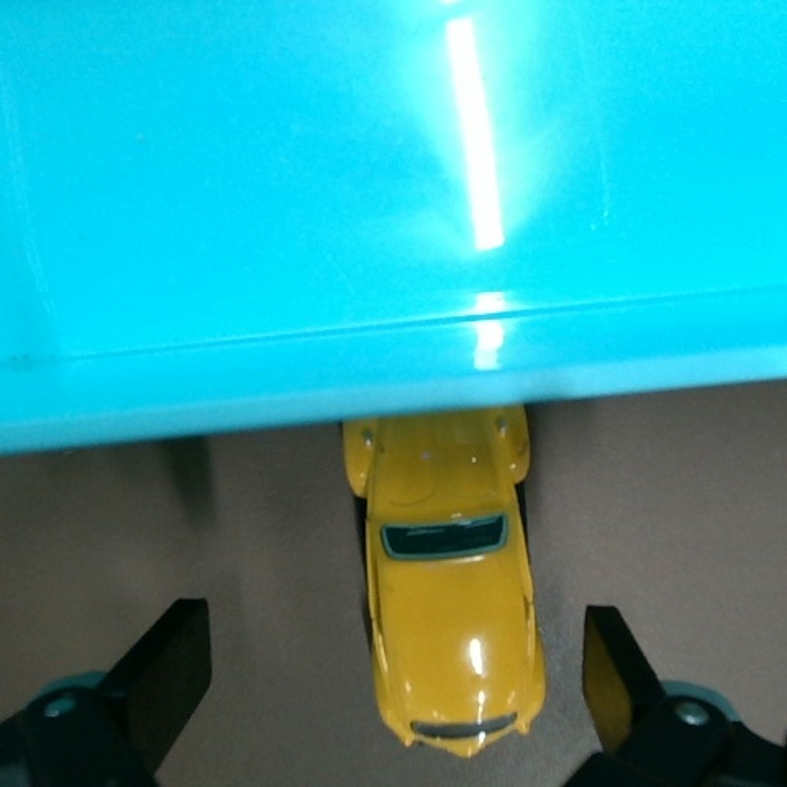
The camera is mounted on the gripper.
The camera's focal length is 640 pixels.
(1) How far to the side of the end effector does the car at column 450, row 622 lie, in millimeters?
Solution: 13 millimeters to the right
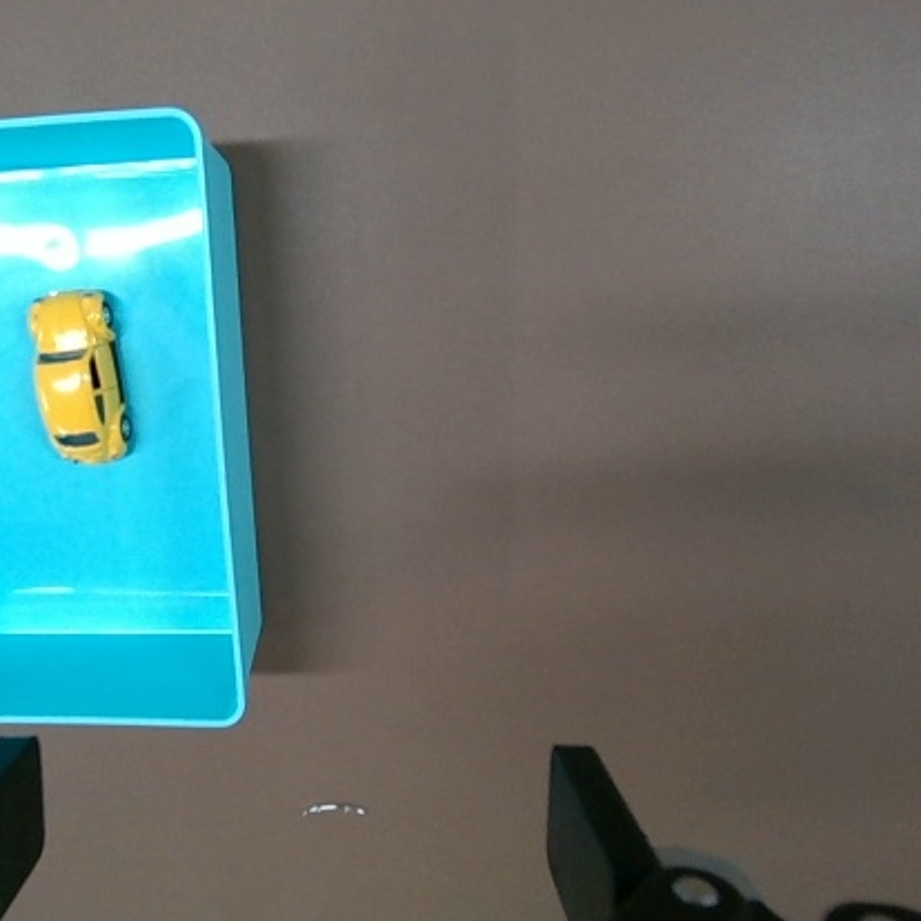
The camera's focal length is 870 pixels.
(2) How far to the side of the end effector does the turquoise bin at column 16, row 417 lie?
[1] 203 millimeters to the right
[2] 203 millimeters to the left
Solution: [2] 203 millimeters to the left
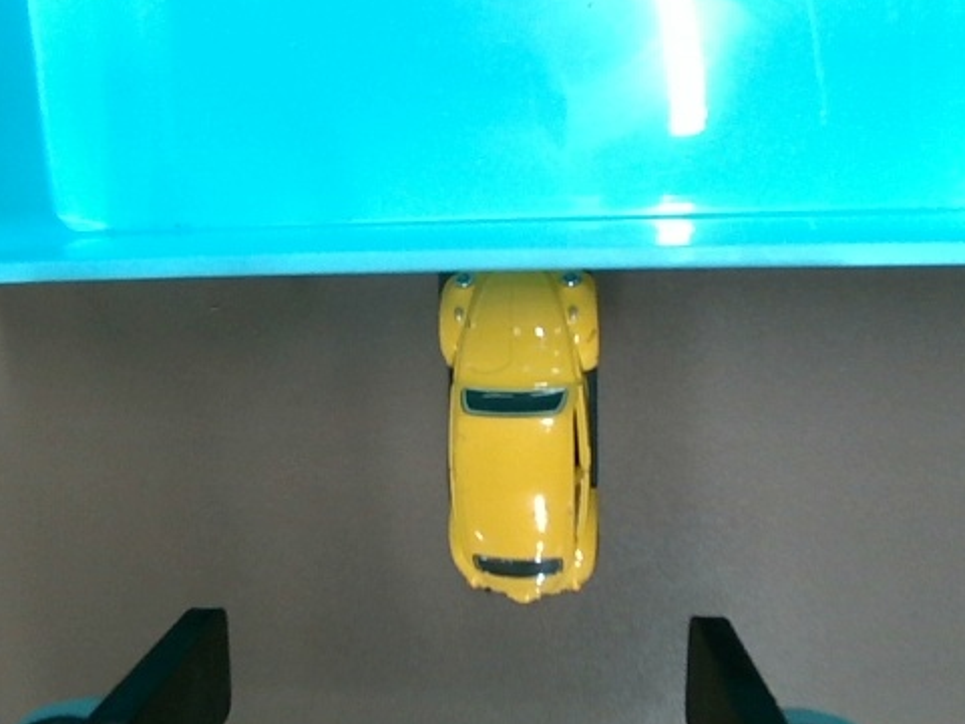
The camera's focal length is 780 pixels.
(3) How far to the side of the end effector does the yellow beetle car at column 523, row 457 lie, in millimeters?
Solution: 14 millimeters to the right
